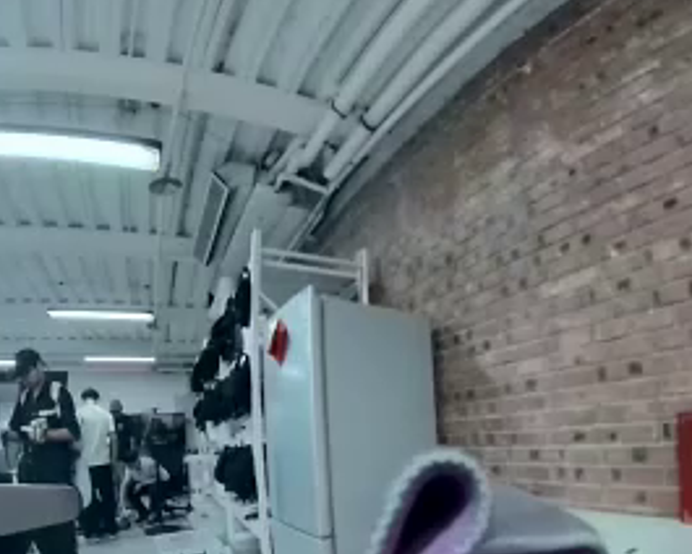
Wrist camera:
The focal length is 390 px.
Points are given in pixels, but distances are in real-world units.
The distance from the spot at 562,280 to the spot at 325,163 is 68.0 inches.
In this image, the spot at 565,275 is behind the spot at 654,427 by roughly 15.1 inches.
From where the picture was taken, the spot at 562,280 is about 45.8 inches away.
The spot at 82,374 appears at a camera distance of 170.3 inches.
